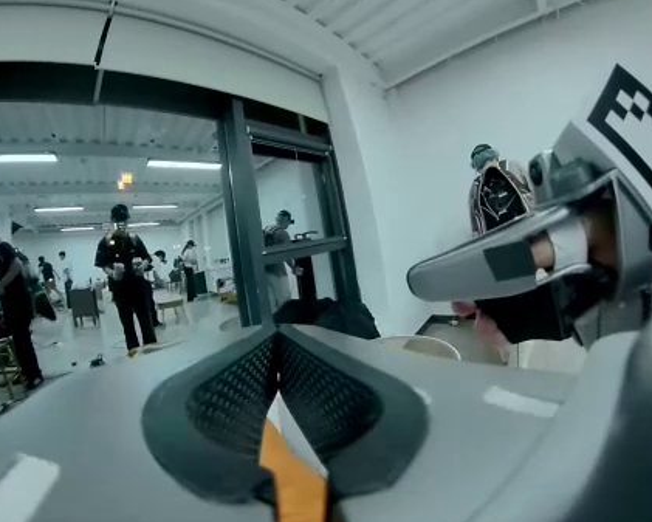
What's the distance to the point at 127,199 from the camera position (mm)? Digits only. 3696
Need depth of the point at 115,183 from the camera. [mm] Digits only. 3337
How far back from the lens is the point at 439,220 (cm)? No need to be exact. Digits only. 250
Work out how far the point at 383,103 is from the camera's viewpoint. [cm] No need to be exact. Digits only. 233
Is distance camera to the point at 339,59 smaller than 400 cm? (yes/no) Yes.
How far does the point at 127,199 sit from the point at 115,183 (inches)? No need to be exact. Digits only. 17
